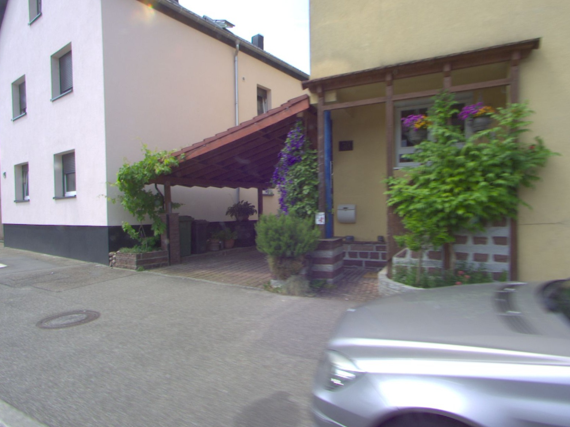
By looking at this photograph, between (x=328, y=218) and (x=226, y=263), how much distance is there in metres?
3.47

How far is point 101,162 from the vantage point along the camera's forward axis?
890cm

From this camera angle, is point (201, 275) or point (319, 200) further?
point (201, 275)

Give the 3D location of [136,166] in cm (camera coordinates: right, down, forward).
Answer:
(-347, -105, 829)

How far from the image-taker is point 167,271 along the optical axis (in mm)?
8029

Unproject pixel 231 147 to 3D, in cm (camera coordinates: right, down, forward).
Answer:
(-119, -140, 794)

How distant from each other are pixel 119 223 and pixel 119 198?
602 mm

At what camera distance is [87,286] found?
6.63m

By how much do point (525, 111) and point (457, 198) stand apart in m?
1.39

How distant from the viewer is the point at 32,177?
11778mm

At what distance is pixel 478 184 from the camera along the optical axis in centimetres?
516

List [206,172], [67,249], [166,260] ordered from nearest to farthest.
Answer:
[166,260]
[206,172]
[67,249]

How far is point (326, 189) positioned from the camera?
667 centimetres

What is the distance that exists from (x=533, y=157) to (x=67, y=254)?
11260 millimetres

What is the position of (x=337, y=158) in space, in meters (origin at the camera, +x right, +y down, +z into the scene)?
(1.16, -1.16, 7.93)

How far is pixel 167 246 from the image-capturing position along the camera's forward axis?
8.95 metres

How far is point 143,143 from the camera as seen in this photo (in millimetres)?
9506

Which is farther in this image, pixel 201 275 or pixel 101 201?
pixel 101 201

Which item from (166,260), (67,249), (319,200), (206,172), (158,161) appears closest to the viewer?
(319,200)

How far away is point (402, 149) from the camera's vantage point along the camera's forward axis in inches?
296

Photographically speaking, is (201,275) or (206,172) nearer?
(201,275)

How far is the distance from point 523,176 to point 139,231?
25.5ft

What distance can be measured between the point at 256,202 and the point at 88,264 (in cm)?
605
